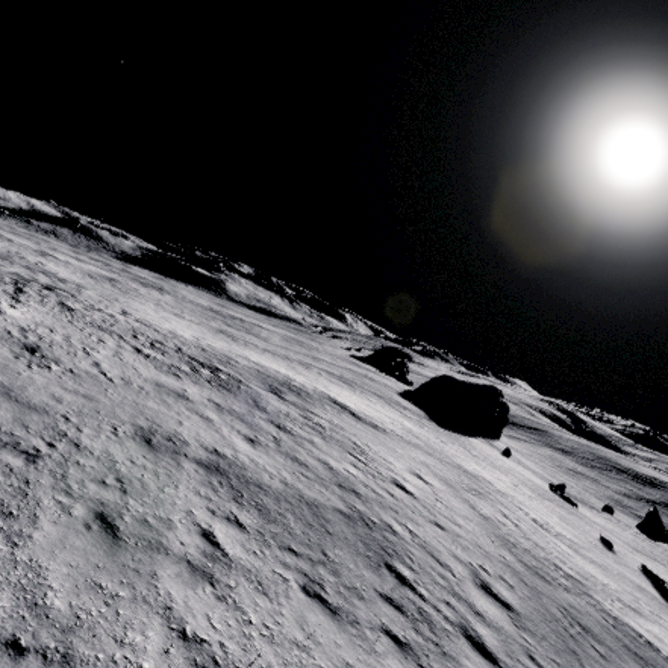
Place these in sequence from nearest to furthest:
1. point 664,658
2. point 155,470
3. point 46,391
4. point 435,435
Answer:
point 155,470
point 46,391
point 664,658
point 435,435

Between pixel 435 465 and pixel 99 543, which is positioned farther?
pixel 435 465

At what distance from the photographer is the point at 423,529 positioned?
15.1m

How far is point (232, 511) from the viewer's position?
34.9 feet

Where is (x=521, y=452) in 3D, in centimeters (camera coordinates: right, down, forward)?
(3004, 1928, 7642)

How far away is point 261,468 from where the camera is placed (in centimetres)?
1361

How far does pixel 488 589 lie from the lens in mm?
13293

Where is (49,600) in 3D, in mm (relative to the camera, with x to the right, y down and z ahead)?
(-3649, 3451, 6129)

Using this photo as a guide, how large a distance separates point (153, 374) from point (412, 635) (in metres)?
13.0

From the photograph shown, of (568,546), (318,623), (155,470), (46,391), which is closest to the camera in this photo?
(318,623)

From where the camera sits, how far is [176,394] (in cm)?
1713

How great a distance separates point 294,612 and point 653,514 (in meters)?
37.4

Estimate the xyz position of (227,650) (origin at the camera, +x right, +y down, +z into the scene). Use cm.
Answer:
(-150, 453, 672)

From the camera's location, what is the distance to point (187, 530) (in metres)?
9.00

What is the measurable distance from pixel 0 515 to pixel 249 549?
4.32 meters

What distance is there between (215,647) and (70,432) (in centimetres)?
620

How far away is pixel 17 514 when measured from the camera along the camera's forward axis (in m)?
7.43

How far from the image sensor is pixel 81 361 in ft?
53.2

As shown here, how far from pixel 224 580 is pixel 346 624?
2476 millimetres

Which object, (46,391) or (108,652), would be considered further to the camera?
(46,391)

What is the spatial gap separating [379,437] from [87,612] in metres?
20.0

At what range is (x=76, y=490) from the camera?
28.6ft

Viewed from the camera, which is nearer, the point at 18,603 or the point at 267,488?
the point at 18,603
